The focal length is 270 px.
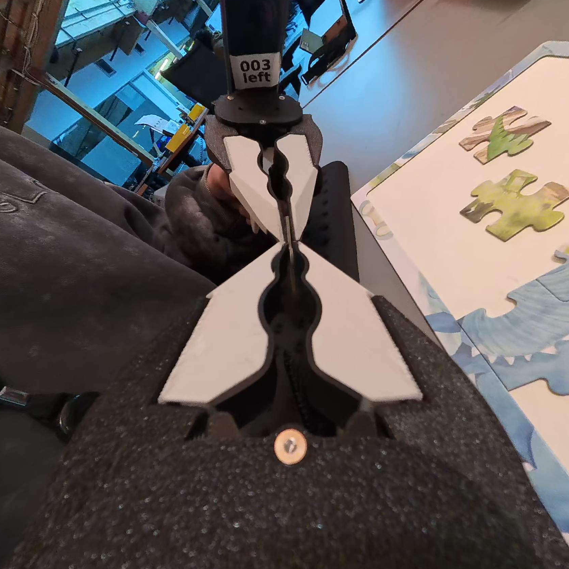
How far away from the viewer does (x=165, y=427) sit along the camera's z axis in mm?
61

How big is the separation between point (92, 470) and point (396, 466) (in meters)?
0.057

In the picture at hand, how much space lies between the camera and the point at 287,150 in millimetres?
200

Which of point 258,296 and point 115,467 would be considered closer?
point 115,467

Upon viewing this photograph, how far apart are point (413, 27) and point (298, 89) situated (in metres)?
0.438

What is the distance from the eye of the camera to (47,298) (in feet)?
0.695

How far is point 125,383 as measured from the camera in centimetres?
7.0

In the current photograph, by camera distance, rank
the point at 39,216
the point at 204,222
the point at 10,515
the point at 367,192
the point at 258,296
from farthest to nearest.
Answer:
the point at 204,222
the point at 367,192
the point at 39,216
the point at 10,515
the point at 258,296

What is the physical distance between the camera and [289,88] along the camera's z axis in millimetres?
853

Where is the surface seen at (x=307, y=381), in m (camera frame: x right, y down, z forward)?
(0.007, 0.028, 0.079)

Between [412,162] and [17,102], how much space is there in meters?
7.429

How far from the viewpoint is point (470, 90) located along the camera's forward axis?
267mm

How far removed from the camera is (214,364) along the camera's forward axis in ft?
0.242

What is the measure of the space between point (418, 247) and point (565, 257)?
0.088 meters

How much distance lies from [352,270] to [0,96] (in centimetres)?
737.7

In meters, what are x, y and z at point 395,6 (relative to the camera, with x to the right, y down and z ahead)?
(0.239, -0.593, 0.545)

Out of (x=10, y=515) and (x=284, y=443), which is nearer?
(x=284, y=443)

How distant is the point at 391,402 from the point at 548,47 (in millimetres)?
355

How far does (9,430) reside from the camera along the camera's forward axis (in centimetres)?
17.3

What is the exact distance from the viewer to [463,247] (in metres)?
0.193

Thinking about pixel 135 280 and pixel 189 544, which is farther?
pixel 135 280

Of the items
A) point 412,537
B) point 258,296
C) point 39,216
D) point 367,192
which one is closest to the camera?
point 412,537

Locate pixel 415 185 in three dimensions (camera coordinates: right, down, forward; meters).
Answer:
(0.128, -0.096, 0.256)
